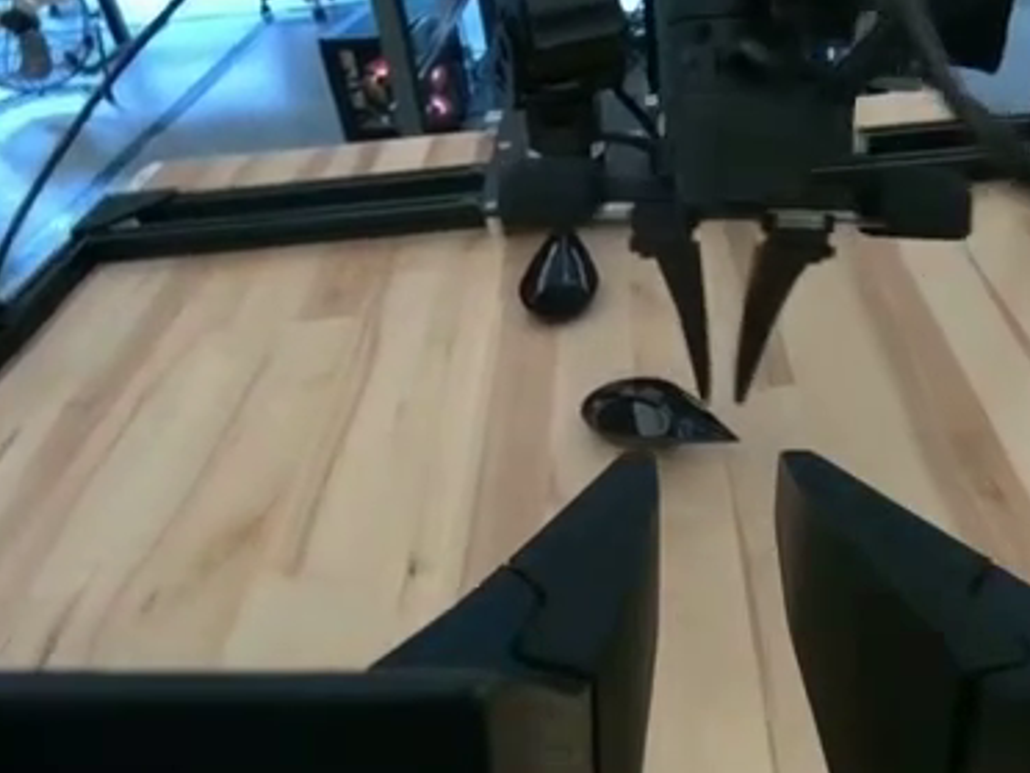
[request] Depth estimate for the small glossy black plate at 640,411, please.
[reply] roughly 45.9 cm
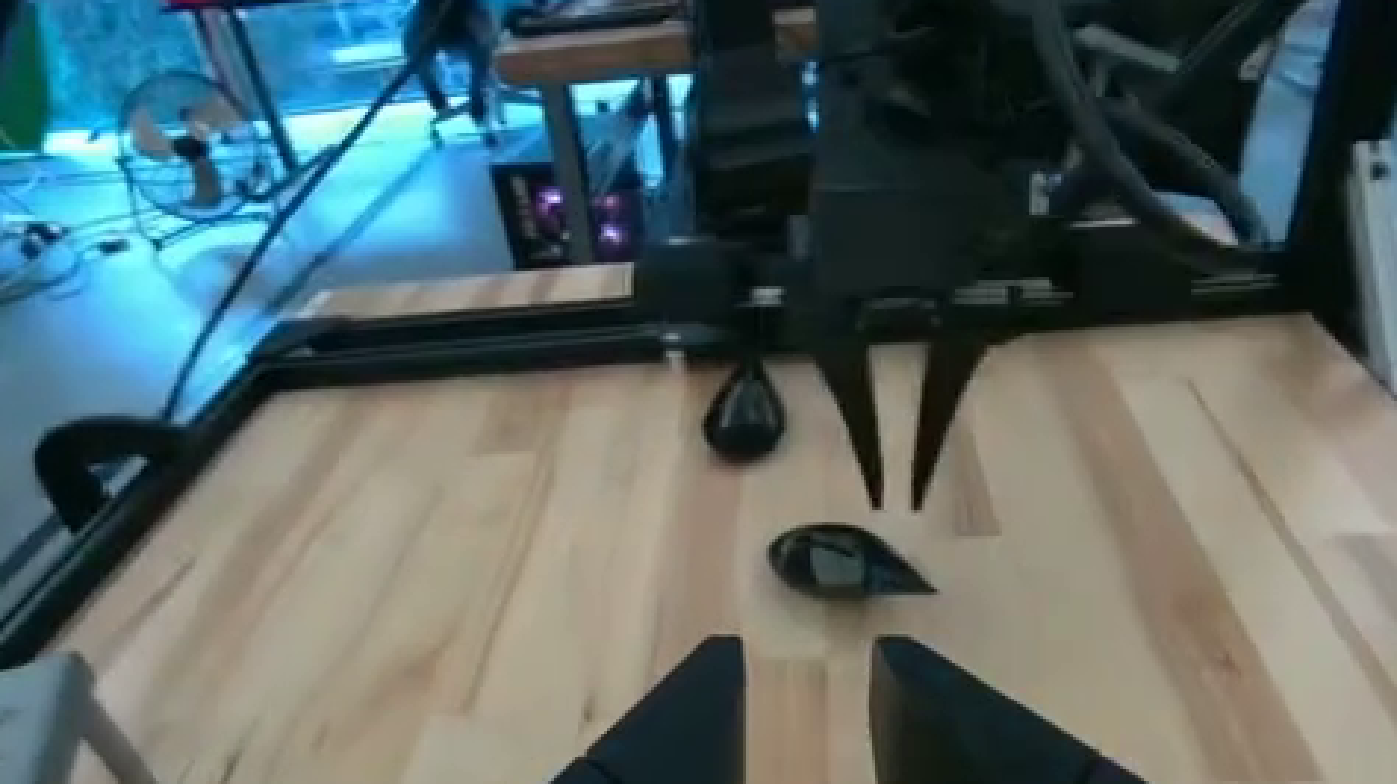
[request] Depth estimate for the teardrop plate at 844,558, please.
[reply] roughly 45.2 cm
